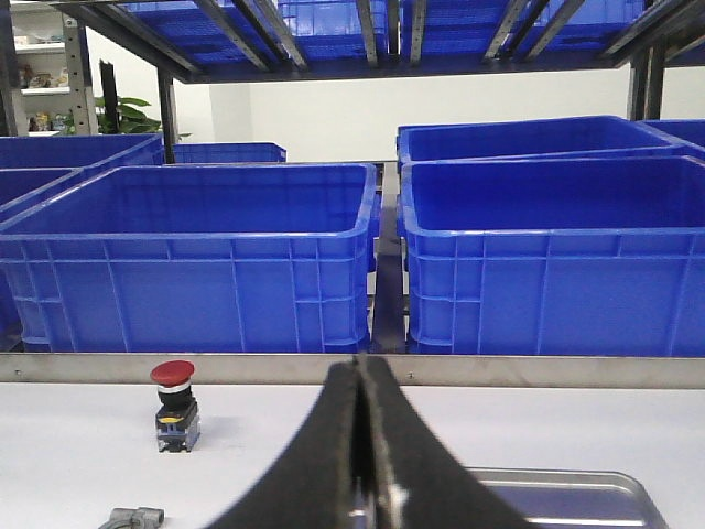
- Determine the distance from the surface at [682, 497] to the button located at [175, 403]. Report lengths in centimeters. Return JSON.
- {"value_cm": 42}
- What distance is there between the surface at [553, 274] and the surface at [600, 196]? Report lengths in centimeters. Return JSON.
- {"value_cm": 32}
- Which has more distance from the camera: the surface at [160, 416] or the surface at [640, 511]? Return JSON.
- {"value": "surface at [160, 416]"}
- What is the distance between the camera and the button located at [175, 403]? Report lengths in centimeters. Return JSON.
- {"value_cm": 49}
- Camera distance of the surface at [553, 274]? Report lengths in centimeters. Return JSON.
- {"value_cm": 55}
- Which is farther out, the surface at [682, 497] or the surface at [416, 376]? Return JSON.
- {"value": "surface at [416, 376]"}
